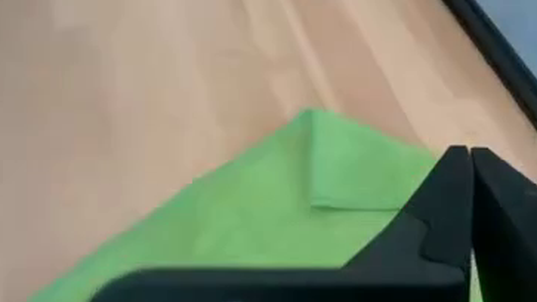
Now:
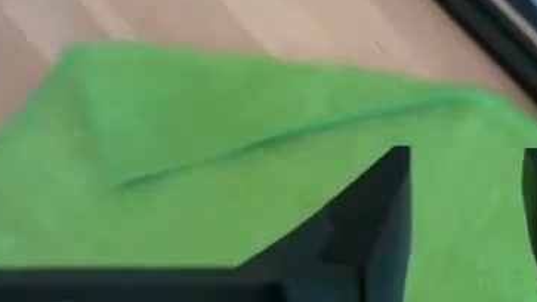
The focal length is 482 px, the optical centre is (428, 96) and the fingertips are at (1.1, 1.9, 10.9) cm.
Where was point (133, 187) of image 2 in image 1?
[322, 211]
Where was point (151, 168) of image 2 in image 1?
[336, 202]
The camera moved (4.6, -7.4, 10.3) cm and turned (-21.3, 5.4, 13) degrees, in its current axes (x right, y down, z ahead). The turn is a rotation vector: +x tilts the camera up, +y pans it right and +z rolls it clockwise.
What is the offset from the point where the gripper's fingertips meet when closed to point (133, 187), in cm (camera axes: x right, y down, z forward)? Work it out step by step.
Same point in image 1: (322, 211)
Lens distortion: small
Without the rotation = (322, 211) rotated by (21.3, -5.4, -13) degrees = (285, 57)
Shift in x = 285 - 133 = 152 px
Pixels from centre = 285 - 428 = -143 px
Depth = (focal length * move right - pixels from centre * move ahead) / shift = (482 * 4.6 - (-143) * 10.3) / 152 = (2217.2 - (-1472.9)) / 152 = 3690.1 / 152 = 24.3 cm
Right of the camera = (x - centre x) * depth / focal length = (133 - 428) * 24.3 / 482 = -14.9 cm
Down from the camera = (y - centre y) * depth / focal length = (187 - 96) * 24.3 / 482 = 4.6 cm
From the fingertips = (right, down, depth) - fingertips = (-14.9, 4.6, 24.3) - (1.1, 1.9, 10.9) = (-16.0, 2.7, 13.4) cm
Between the fingers? no
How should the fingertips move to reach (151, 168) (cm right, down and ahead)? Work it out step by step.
Same point in image 1: (336, 202)
Lens distortion: small
Without the rotation = (336, 202) rotated by (21.3, -5.4, -13) degrees = (296, 46)
Shift in x = 296 - 151 = 145 px
Pixels from centre = 296 - 428 = -132 px
Depth = (focal length * move right - pixels from centre * move ahead) / shift = (482 * 4.6 - (-132) * 10.3) / 145 = (2217.2 - (-1359.6)) / 145 = 3576.8 / 145 = 24.7 cm
Right of the camera = (x - centre x) * depth / focal length = (151 - 428) * 24.7 / 482 = -14.2 cm
Down from the camera = (y - centre y) * depth / focal length = (168 - 96) * 24.7 / 482 = 3.7 cm
From the fingertips = (right, down, depth) - fingertips = (-14.2, 3.7, 24.7) - (1.1, 1.9, 10.9) = (-15.3, 1.8, 13.8) cm
Between the fingers? no
